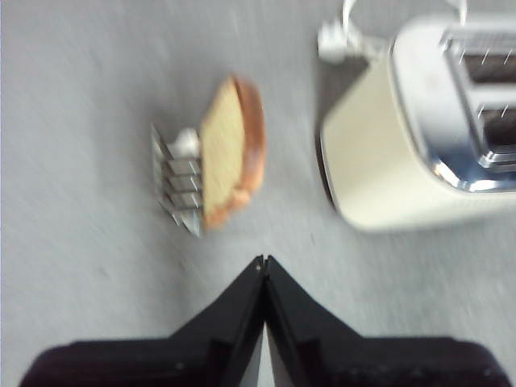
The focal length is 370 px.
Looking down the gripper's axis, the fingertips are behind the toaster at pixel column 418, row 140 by 16.3 centimetres.
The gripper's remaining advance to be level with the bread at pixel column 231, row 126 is 21.1 centimetres.
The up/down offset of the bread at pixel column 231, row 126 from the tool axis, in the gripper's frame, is 1.5 centimetres up.
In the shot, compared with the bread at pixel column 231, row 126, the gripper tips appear lower.
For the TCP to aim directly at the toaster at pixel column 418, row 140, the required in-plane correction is 11.2 centimetres to the right and 1.3 centimetres up.
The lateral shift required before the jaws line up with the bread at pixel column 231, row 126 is 2.9 centimetres to the left.
